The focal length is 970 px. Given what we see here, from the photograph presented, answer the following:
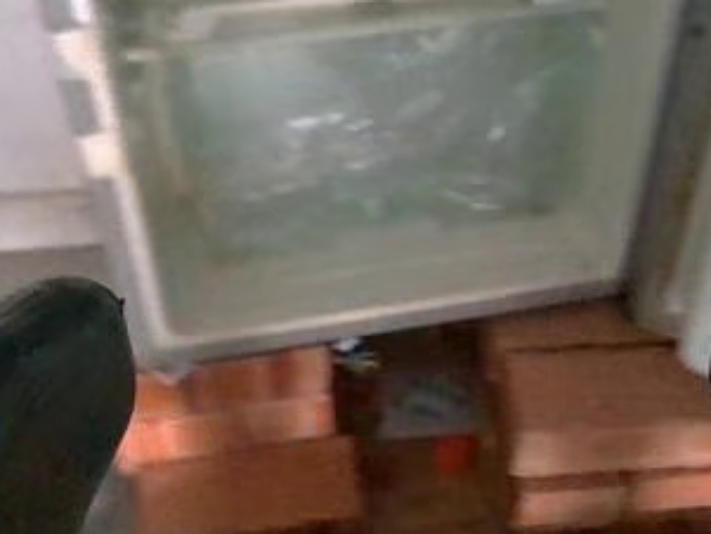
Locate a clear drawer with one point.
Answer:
(369, 140)

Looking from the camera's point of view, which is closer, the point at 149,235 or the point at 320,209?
the point at 149,235

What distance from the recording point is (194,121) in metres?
0.777

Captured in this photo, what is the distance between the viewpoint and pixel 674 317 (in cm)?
78.9

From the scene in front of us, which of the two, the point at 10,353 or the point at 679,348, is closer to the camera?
the point at 10,353

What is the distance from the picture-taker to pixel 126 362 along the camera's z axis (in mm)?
103

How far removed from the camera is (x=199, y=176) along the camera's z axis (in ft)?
2.676

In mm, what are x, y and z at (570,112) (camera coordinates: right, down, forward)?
(183, -132, 820)

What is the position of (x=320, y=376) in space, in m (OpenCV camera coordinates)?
(-0.033, 0.100, 0.878)

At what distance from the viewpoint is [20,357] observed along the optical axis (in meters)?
0.076

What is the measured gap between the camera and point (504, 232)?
0.879 metres

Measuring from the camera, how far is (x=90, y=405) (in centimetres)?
9.1

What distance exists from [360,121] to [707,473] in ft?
1.392

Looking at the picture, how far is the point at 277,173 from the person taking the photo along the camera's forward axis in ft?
2.704

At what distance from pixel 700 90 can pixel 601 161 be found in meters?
0.158

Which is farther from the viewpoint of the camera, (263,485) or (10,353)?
(263,485)

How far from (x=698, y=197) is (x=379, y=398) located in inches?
17.48

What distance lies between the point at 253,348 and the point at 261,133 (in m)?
0.180
